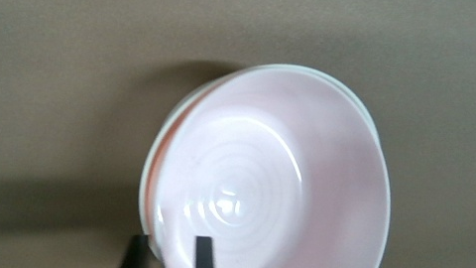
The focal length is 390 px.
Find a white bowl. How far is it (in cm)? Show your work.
Pixel: (266, 160)
Edge pixels: (141, 187), (389, 193)
Size in pixels = sqrt((389 - 141)^2 + (193 - 187)^2) = 248 px
True size ≈ 11.7 cm
Distance from the camera = focal length * true size / size in pixels = 390 * 11.7 / 248 = 18.4 cm
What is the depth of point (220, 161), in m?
0.189
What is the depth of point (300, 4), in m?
0.201
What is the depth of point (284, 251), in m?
0.201
